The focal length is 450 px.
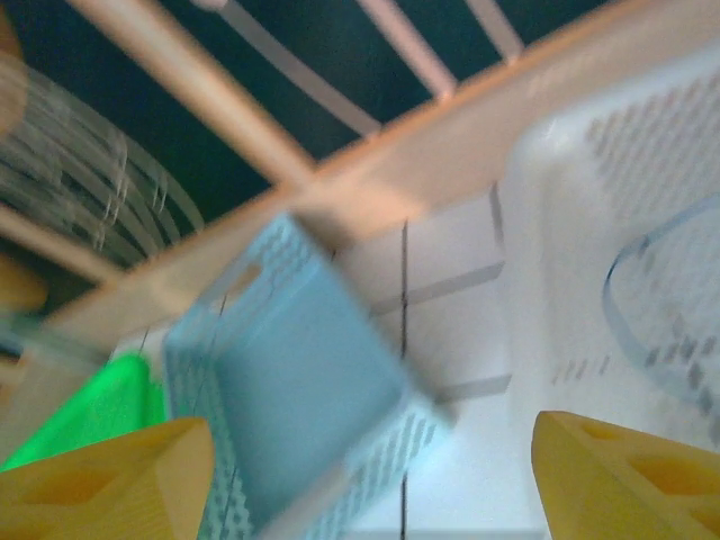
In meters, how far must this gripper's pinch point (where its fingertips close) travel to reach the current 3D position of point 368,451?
0.192

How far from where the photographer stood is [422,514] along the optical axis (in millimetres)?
312

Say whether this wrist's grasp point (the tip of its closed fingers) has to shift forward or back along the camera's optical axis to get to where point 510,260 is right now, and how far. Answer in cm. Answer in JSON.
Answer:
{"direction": "forward", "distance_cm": 15.6}

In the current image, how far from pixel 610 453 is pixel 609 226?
29.4 centimetres

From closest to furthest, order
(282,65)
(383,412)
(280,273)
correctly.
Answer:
(282,65), (383,412), (280,273)

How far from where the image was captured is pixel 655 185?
30.3cm

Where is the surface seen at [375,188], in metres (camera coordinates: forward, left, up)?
(0.445, -0.015, 0.086)

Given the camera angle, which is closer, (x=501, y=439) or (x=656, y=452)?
(x=656, y=452)

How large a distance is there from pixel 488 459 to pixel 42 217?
54.6 centimetres

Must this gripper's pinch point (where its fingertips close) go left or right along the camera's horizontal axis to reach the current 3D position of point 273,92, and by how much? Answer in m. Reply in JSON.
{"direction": "left", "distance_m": 0.073}

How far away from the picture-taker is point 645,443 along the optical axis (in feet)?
0.242

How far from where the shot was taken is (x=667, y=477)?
0.071 m

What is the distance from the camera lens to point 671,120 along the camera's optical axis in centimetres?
26.7

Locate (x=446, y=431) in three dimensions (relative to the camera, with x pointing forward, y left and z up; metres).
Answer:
(0.324, -0.063, -0.115)

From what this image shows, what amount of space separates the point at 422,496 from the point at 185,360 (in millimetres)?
309

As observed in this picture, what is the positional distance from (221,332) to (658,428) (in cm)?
43.1

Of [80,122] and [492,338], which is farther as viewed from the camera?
[80,122]

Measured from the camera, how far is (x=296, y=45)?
0.333m

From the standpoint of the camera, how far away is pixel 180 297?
644 mm

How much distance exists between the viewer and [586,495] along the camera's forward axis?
7.2 centimetres

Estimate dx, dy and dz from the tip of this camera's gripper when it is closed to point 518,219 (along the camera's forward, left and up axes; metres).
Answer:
(0.170, -0.092, 0.067)

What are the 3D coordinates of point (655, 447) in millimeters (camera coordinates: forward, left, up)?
(72, -49, -28)

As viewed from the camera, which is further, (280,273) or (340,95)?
(280,273)

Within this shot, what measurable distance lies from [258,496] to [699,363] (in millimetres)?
358

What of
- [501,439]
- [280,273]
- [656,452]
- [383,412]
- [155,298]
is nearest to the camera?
[656,452]

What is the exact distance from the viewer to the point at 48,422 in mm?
537

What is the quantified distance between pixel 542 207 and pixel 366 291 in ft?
0.748
